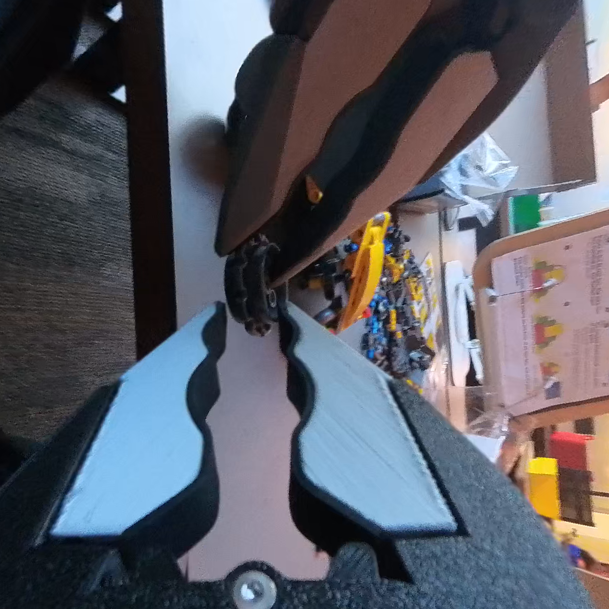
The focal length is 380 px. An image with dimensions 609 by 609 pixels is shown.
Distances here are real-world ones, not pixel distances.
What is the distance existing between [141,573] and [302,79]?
11.7 centimetres

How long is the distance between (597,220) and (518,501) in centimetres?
65.1

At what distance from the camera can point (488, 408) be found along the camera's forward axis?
0.648 metres

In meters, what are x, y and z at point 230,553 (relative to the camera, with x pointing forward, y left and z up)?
(0.185, 0.040, -0.132)

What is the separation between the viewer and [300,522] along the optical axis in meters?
0.073

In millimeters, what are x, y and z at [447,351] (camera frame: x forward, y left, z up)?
(702, -238, -88)

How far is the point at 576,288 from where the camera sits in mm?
627

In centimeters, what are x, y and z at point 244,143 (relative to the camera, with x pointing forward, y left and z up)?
(12.0, 2.0, 4.7)

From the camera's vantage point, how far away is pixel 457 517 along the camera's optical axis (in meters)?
0.066

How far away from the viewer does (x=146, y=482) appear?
0.064 metres

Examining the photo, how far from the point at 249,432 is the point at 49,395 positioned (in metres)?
0.709

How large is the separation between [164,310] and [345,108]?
114mm

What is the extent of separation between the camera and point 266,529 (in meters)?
0.214

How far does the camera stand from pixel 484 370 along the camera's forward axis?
2.142 feet

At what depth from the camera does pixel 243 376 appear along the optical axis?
0.212 m

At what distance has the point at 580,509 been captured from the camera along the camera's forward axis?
3.339 meters
